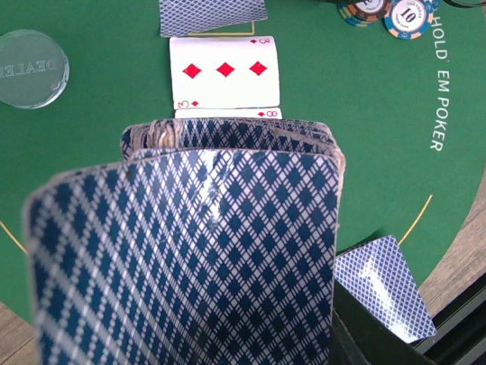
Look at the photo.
Please tell me how long the playing card seen at <224, 71> is.
Options: 17.4 cm | 8.5 cm | 35.8 cm
8.5 cm
How wide is the playing card seen at <224, 71> where the fingers would close on it?
Options: 2.8 cm | 5.7 cm
5.7 cm
Checking: how far is the playing card seen at <224, 71> from my camera right now?
Options: 15.9 cm | 27.9 cm
27.9 cm
